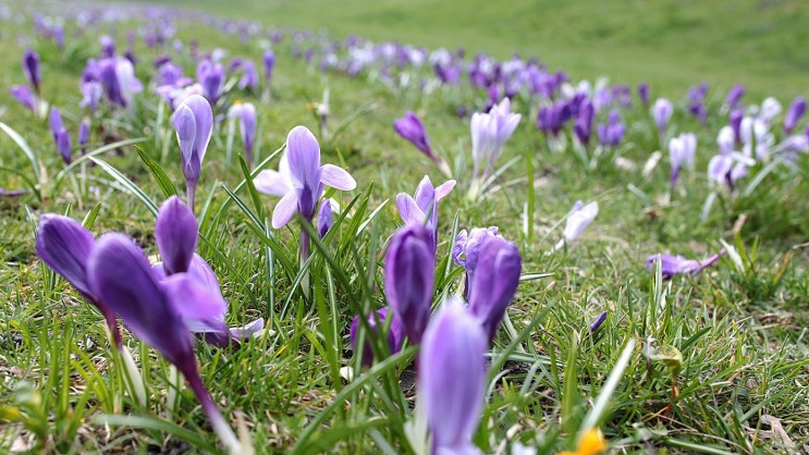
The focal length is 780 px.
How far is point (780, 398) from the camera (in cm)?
35.0
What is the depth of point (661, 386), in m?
0.33
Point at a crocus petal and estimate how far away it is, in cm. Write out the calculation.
Pixel: (453, 373)
Edge pixels: (451, 444), (454, 299)
Span in pixels = sqrt((454 - 451)^2 + (444 - 299)^2) = 145 px
Physical span: about 3.9 cm
Depth = focal length * physical span / span in pixels = 780 * 3.9 / 145 = 21.0 cm
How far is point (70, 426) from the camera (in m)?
0.27
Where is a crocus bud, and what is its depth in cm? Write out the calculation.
Pixel: (411, 279)
Edge pixels: (411, 225), (412, 342)
Span in pixels = sqrt((412 - 411)^2 + (342 - 225)^2) = 117 px
Physical span: about 3.7 cm
Depth = focal length * physical span / span in pixels = 780 * 3.7 / 117 = 24.7 cm
